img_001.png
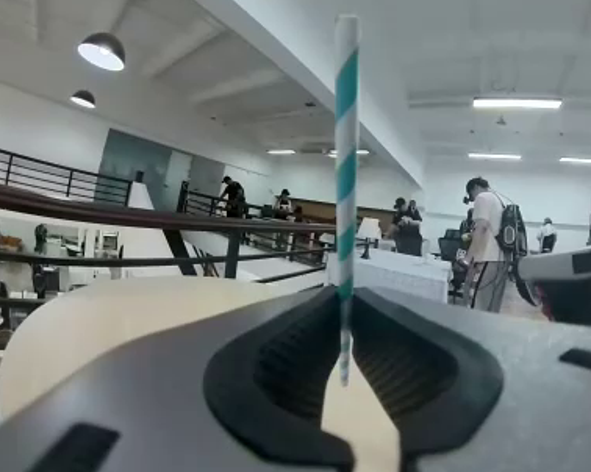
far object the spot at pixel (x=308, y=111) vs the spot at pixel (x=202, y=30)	the spot at pixel (x=308, y=111)
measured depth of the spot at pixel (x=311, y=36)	1.38 meters
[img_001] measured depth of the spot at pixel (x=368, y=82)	2.27 meters
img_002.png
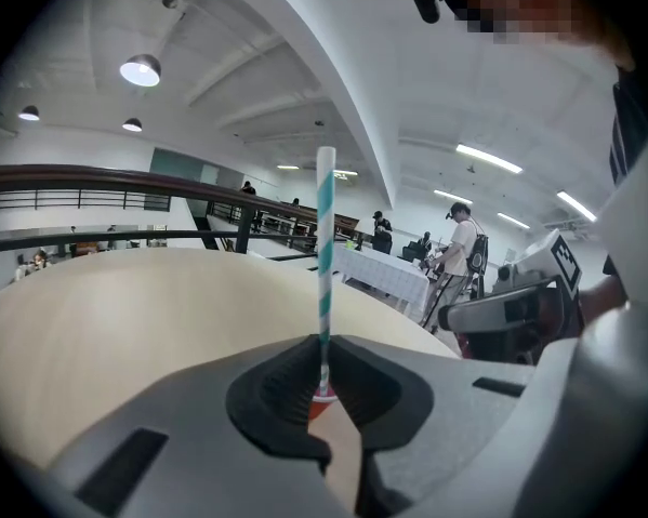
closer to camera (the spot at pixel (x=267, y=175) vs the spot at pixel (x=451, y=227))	the spot at pixel (x=451, y=227)
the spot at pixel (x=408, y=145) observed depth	3.28 meters
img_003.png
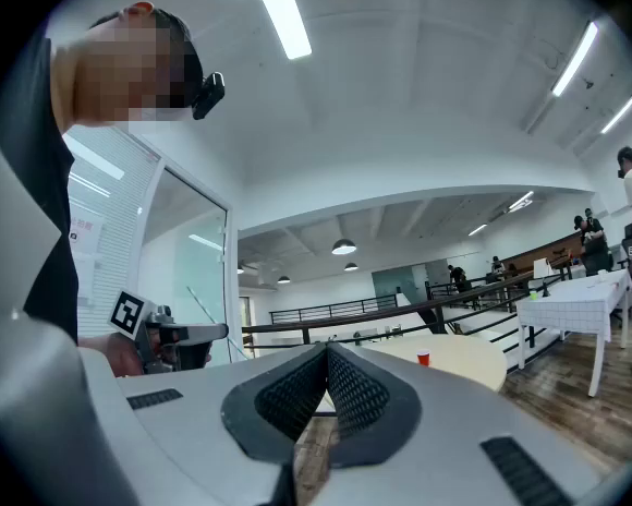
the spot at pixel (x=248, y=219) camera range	1.95 meters
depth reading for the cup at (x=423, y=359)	0.60 meters
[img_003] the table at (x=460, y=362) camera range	0.52 meters
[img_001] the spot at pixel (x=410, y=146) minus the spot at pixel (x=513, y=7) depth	3.10 meters
